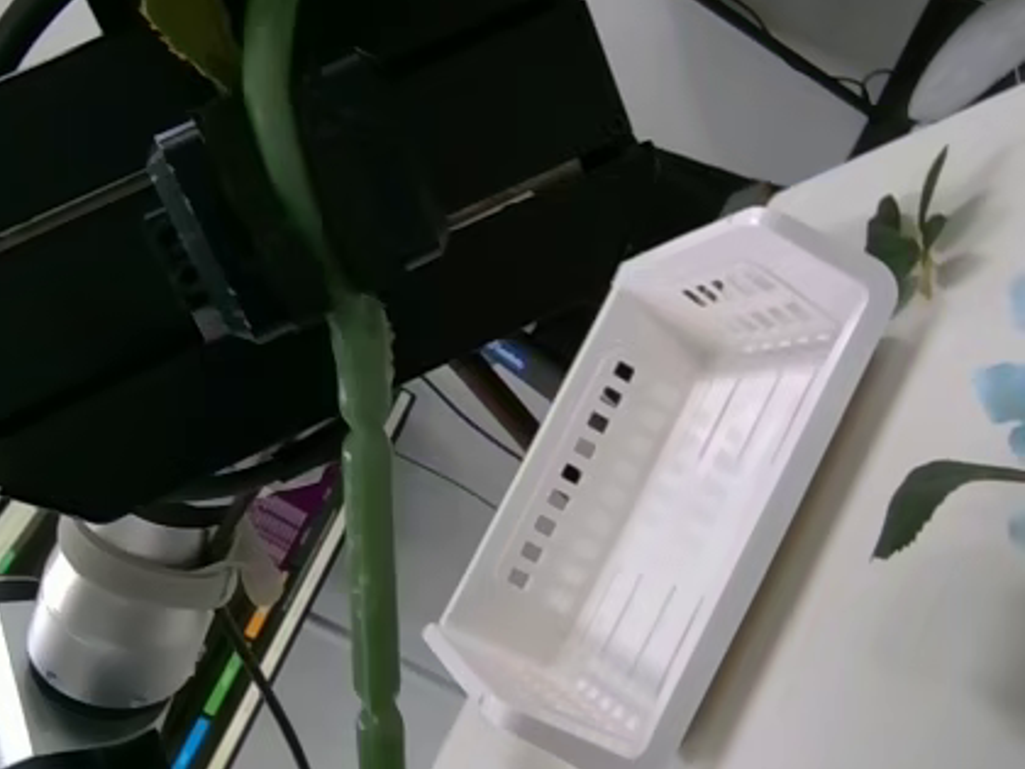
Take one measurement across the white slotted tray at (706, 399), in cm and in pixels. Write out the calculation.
Physical size ≈ 35.7 cm
Edges: (527, 738), (787, 218)
Apparent size = √((787 − 527)² + (738 − 218)²) = 581 px
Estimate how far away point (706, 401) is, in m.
0.799
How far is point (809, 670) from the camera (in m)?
0.524
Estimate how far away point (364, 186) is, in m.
0.087
